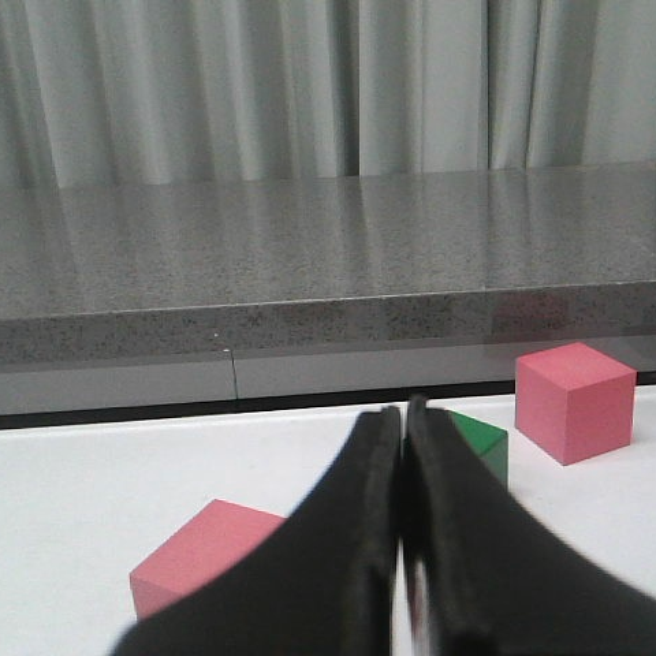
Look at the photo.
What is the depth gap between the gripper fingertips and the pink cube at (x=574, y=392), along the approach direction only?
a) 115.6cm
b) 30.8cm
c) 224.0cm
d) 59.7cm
b)
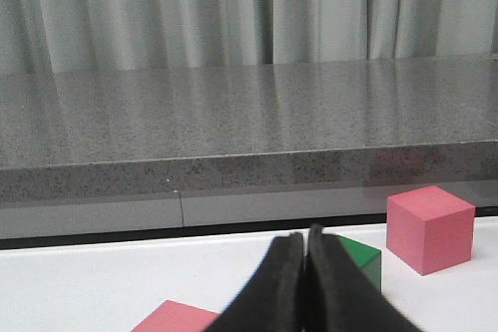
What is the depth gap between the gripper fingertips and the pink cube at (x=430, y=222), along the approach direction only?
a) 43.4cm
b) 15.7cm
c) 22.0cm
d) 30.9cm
d)
